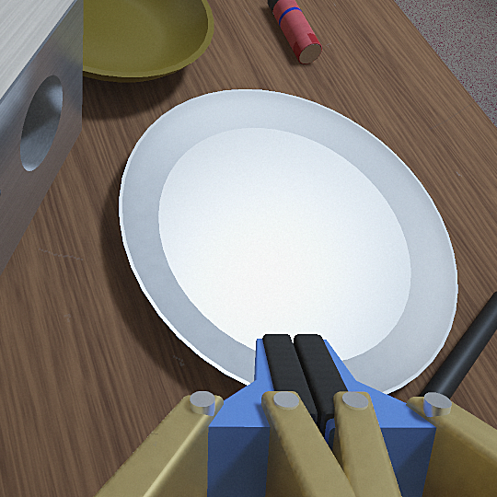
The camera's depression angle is 55 degrees.
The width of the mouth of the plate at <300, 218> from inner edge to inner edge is 0.14 m.
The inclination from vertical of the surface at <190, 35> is 46 degrees.
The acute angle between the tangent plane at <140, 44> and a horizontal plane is 0 degrees.
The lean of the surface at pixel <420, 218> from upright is 59 degrees.
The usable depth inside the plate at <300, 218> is 0.01 m.
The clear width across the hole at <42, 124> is 0.03 m.
